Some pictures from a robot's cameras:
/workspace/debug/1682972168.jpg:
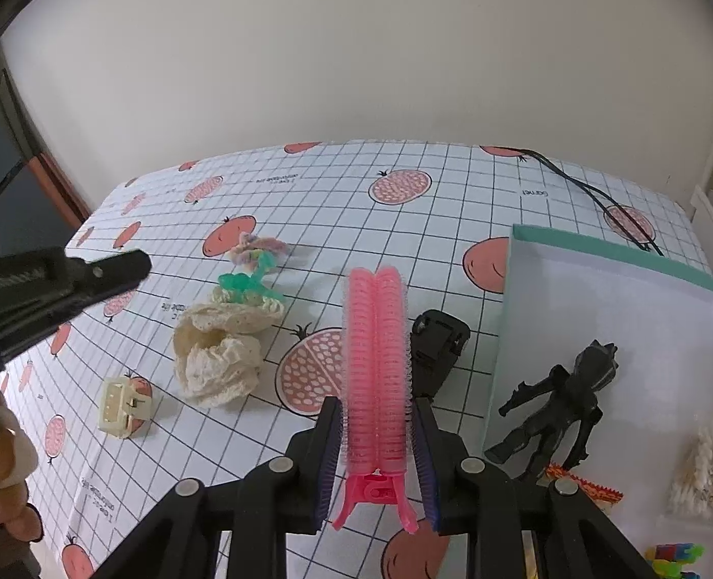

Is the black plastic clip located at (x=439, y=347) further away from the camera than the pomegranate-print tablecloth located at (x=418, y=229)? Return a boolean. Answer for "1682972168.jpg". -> False
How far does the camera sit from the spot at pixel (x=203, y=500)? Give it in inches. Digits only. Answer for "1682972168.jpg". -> 2.3
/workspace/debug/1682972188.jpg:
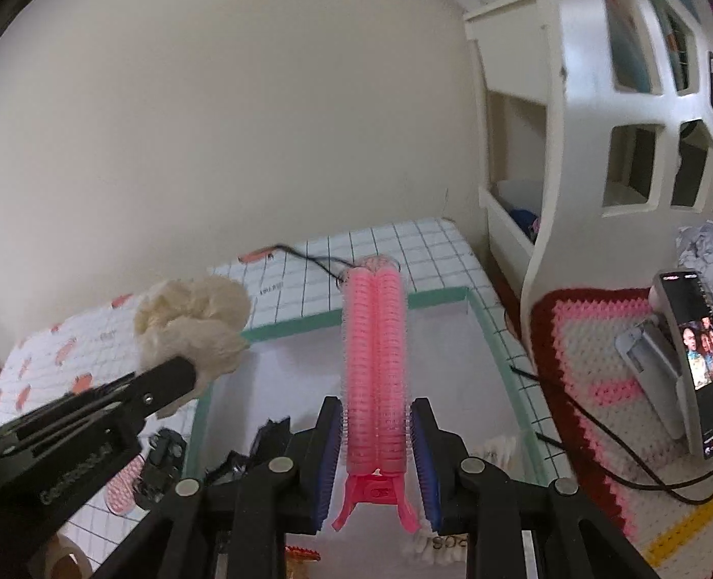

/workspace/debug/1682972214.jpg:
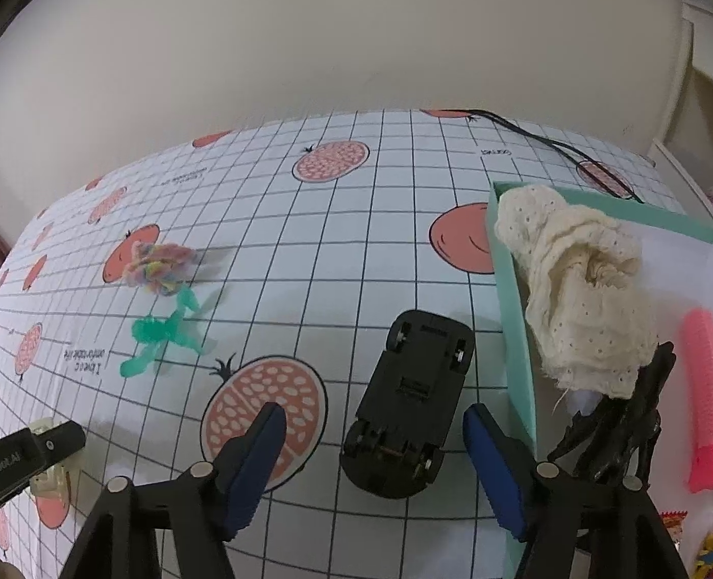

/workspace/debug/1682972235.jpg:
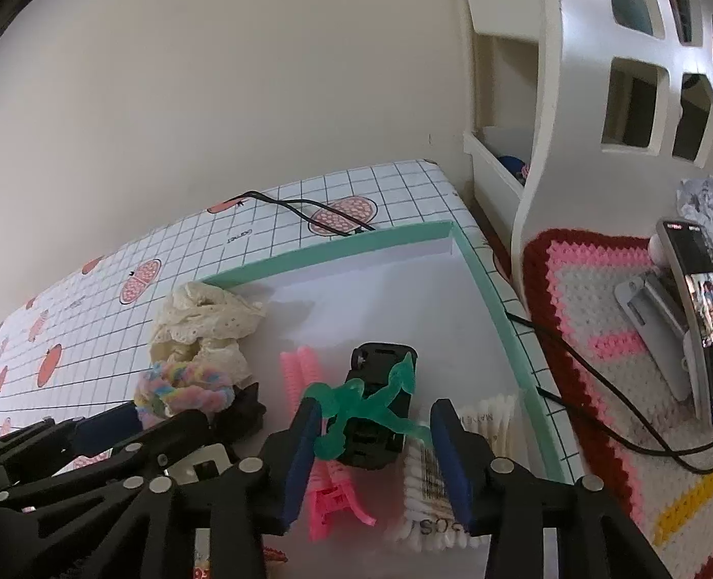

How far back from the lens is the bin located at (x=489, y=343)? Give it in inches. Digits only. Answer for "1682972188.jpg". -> 7.2
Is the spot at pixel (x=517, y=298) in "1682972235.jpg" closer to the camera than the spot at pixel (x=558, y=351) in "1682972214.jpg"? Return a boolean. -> False
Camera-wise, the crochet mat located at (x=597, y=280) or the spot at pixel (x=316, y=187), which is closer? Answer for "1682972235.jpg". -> crochet mat located at (x=597, y=280)
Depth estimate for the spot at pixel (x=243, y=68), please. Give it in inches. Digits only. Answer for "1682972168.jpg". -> 14.4
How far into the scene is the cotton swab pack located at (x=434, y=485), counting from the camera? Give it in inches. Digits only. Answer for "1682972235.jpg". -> 3.9
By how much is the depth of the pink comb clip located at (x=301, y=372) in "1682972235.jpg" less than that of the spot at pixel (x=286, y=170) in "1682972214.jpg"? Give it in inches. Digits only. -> 3.2
